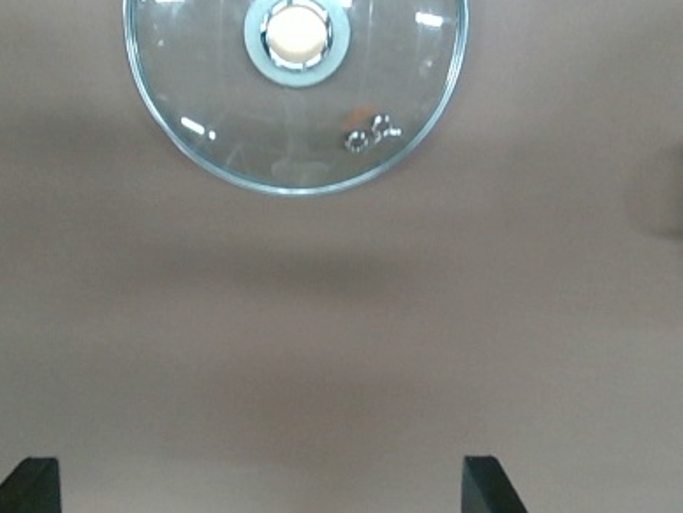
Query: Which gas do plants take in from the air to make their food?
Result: Carbon dioxide.
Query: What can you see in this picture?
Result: A round glass lid with a pale knob on a plain brownish-grey surface, and two dark gripper tips at the bottom edge.
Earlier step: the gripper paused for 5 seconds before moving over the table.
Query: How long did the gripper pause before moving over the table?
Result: It paused for 5 seconds.
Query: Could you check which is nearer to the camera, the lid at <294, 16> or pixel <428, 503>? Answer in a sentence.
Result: The closer one is the lid at <294, 16>.
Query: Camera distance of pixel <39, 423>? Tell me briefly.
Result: Depth: 0.569 metres.
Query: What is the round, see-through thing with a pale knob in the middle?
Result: A glass lid.
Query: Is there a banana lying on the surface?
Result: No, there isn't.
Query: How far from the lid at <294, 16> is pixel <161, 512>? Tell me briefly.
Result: Estimated: 0.436 metres.
